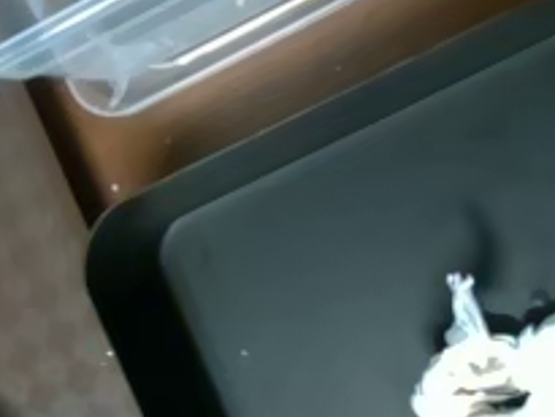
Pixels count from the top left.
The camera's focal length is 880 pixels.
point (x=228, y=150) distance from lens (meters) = 0.32
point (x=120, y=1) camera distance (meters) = 0.25
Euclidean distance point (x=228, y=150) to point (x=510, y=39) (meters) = 0.11
